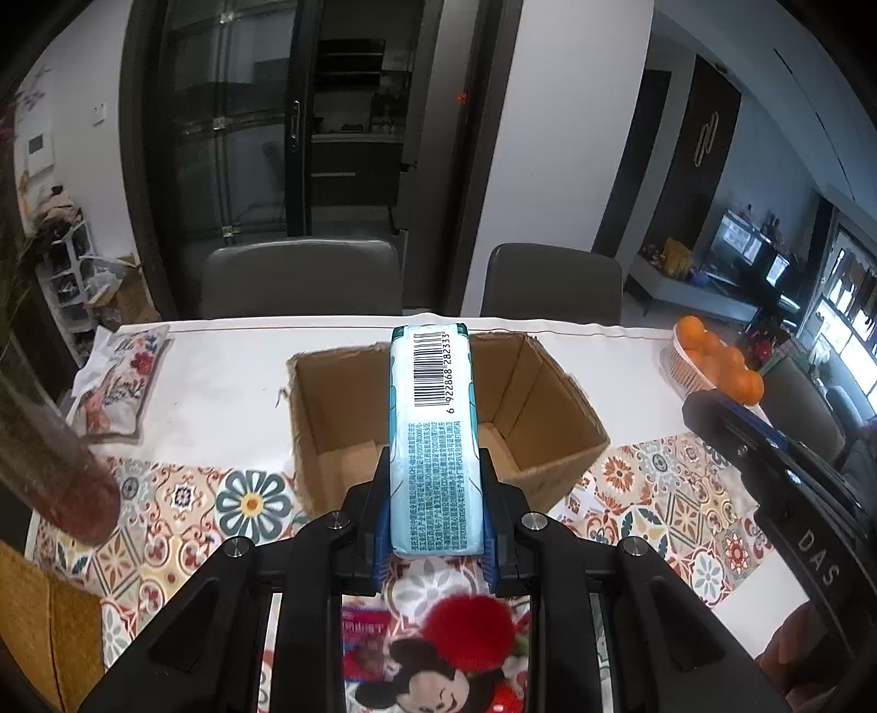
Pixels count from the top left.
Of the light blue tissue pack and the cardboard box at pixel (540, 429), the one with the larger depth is the cardboard box.
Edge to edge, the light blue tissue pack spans 25 mm.
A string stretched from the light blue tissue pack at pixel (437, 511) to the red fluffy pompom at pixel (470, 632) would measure 217 mm.
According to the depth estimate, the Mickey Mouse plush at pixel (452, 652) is 202 mm from the camera.
